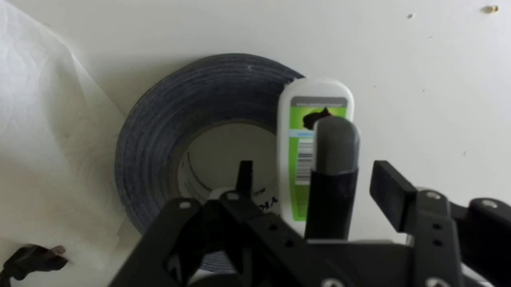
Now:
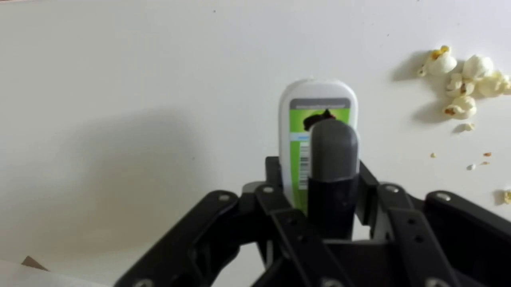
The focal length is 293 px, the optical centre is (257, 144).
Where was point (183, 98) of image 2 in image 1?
out of view
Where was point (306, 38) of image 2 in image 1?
out of view
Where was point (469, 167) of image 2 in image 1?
out of view
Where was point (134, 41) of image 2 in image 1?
out of view
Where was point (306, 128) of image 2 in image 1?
moved
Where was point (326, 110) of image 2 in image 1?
moved
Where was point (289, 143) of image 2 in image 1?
moved
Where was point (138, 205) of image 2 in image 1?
out of view
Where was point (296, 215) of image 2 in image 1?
on the gripper
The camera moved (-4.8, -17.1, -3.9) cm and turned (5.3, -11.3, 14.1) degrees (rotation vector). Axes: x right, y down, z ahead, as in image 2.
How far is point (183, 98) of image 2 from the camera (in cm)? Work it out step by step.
Match in image 1: out of view, so can't triangulate
Depth ≈ 21.9 cm
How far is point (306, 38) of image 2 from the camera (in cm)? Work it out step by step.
Match in image 1: out of view, so can't triangulate
Depth ≈ 20.6 cm
